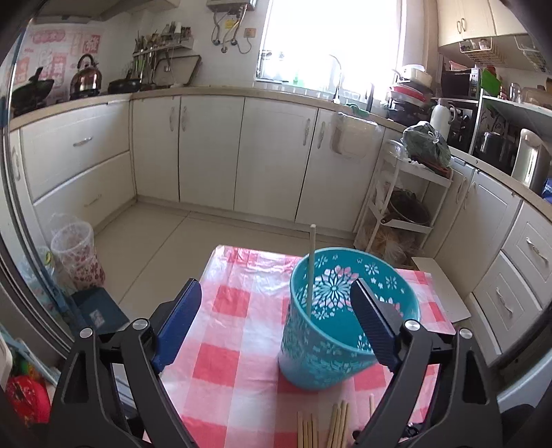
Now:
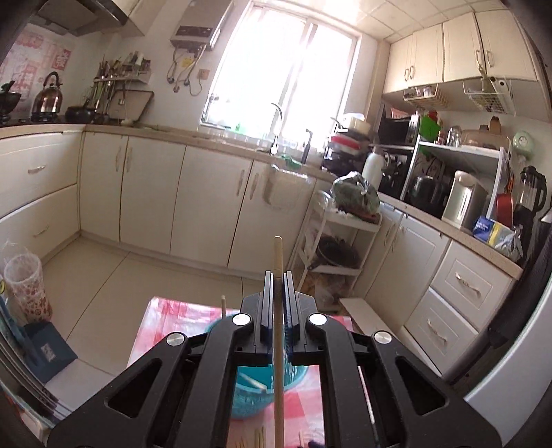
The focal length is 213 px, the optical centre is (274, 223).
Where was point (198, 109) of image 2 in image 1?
[251, 66]
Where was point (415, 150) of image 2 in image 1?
[480, 103]
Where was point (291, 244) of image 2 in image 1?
[362, 197]
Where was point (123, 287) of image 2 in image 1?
[184, 246]
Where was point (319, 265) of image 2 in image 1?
[391, 220]
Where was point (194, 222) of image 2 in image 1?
[259, 175]
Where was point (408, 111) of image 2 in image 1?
[467, 65]
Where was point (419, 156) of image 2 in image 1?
[484, 111]
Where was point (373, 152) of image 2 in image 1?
[439, 103]
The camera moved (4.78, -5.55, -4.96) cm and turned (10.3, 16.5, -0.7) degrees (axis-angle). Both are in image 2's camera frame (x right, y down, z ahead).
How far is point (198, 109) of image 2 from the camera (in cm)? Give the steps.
In image 1: (251, 66)
Lens distortion: too large to triangulate
Depth ≈ 139.2 cm
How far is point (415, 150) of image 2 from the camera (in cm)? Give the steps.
In image 1: (480, 103)
Lens distortion: too large to triangulate
Depth ≈ 106.8 cm
